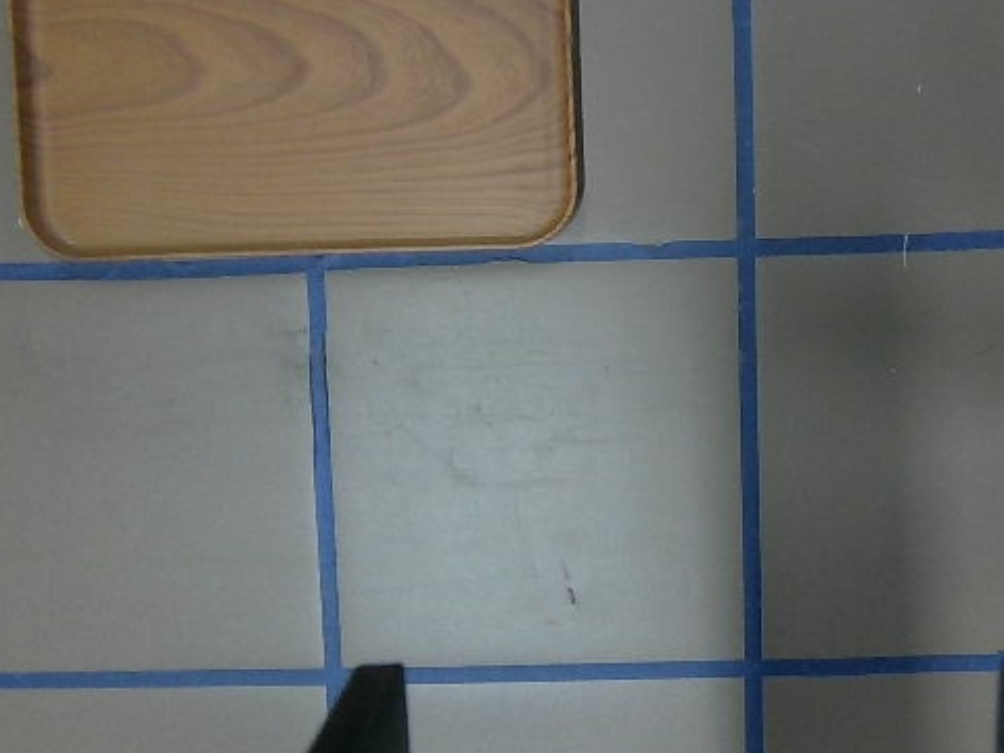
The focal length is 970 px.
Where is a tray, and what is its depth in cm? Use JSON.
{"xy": [291, 40], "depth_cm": 53.2}
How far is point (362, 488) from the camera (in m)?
0.550
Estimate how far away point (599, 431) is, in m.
0.545
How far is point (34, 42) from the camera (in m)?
0.534
